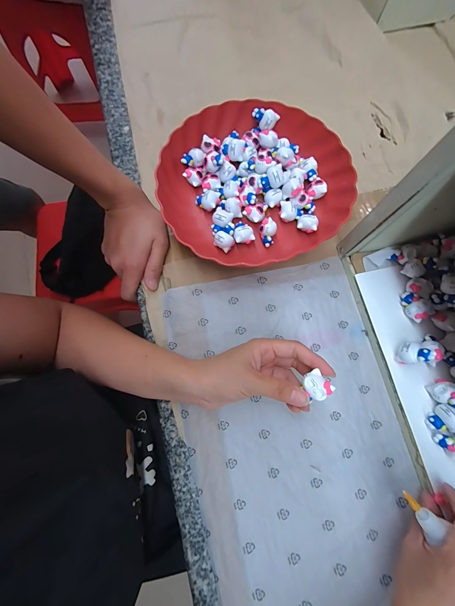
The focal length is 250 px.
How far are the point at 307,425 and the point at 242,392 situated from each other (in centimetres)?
11.1

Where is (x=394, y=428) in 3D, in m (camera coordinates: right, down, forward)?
(0.190, 0.143, 0.284)

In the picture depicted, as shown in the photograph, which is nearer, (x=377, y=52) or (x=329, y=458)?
(x=329, y=458)

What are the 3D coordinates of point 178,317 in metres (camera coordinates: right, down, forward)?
(-0.060, 0.017, 0.302)

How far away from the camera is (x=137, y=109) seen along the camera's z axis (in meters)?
0.397

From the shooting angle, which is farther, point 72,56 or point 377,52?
point 72,56

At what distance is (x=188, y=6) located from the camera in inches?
17.52

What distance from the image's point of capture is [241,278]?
1.051 feet

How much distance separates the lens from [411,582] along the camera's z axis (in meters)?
0.209

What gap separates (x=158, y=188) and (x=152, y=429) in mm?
301

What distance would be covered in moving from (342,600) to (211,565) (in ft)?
0.426

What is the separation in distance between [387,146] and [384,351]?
31.2 centimetres

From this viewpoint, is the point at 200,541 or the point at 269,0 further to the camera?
the point at 269,0

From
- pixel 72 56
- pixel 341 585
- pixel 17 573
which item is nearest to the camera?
pixel 17 573

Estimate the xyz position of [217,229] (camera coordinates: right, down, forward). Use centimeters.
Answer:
(-1.3, -9.7, 32.8)

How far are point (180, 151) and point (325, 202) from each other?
209mm

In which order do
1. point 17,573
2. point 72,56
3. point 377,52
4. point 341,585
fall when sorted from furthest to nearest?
1. point 72,56
2. point 377,52
3. point 341,585
4. point 17,573

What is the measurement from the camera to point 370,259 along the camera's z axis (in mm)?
309

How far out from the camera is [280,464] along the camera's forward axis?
0.882ft

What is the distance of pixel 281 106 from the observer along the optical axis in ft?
1.132

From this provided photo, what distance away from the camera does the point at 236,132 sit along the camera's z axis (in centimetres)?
36.5

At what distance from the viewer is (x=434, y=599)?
19.2 cm

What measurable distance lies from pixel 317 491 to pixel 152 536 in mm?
193
